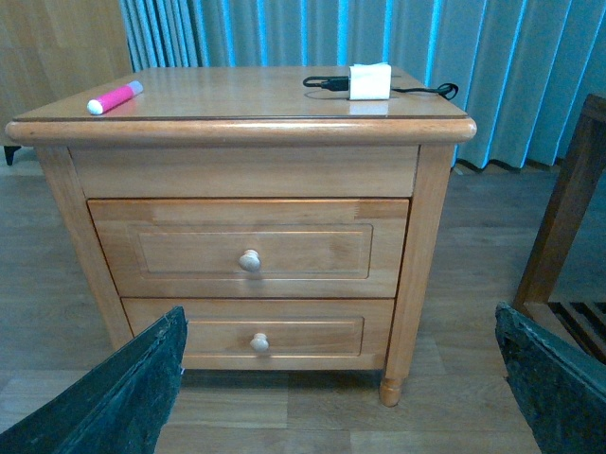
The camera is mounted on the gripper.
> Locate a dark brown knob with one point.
Can't see any dark brown knob.
